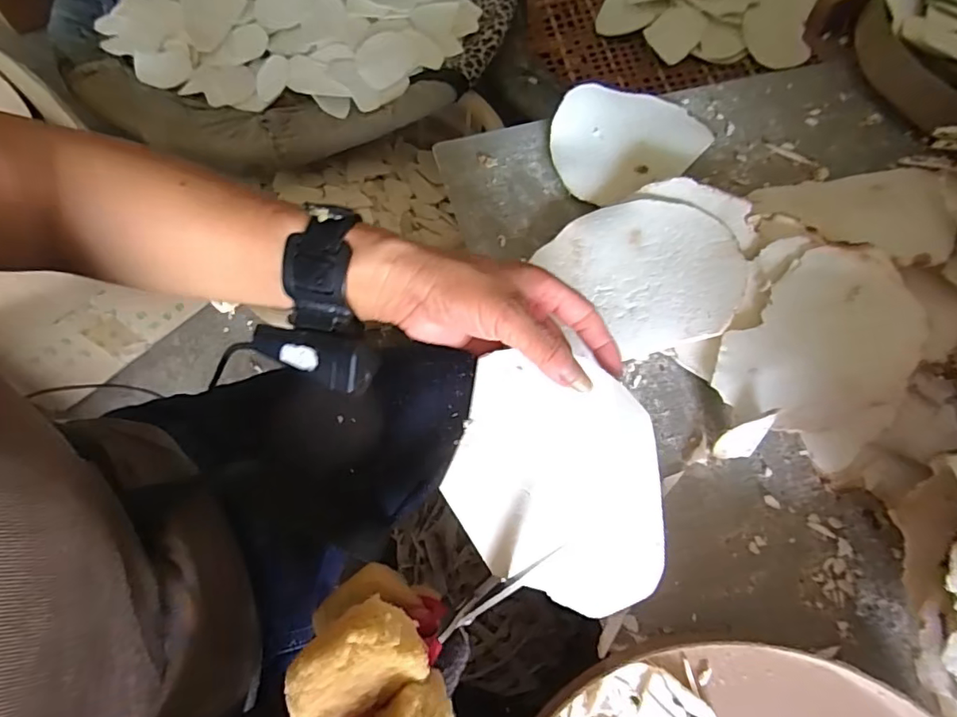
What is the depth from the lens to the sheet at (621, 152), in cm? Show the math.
Edge pixels: (548, 138), (714, 138)
Actual size across the view ~ 15.6 cm
Size in pixels = 714 - 548 = 166 px
Focal length ~ 530 px
Distance = focal length * actual size / size in pixels = 530 * 15.6 / 166 = 49.8 cm
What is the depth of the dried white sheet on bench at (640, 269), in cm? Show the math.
Edge pixels: (599, 209), (719, 335)
Actual size across the view ~ 14.0 cm
Size in pixels = sqrt((719 - 599)**2 + (335 - 209)**2) = 174 px
Distance = focal length * actual size / size in pixels = 530 * 14.0 / 174 = 42.6 cm
